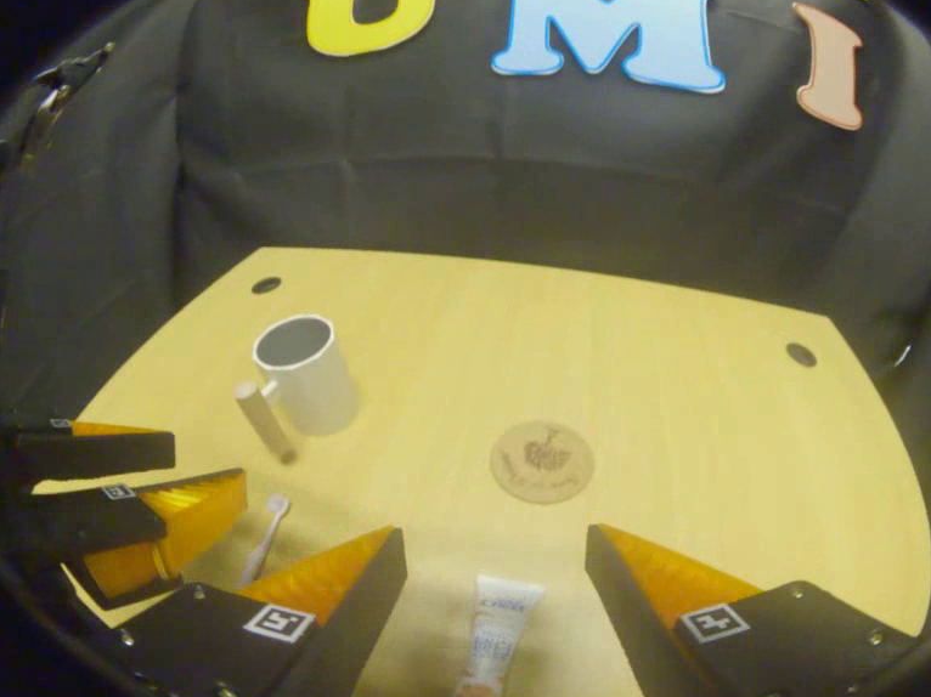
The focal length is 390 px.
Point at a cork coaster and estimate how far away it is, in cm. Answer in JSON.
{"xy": [539, 460], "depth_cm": 34.2}
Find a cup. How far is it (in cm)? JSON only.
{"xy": [295, 351], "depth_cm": 33.2}
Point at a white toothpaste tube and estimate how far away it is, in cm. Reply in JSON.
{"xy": [507, 598], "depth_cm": 23.6}
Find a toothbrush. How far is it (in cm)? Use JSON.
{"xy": [280, 500], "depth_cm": 28.2}
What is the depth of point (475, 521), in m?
0.290
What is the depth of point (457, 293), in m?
0.582
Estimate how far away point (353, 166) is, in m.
0.639
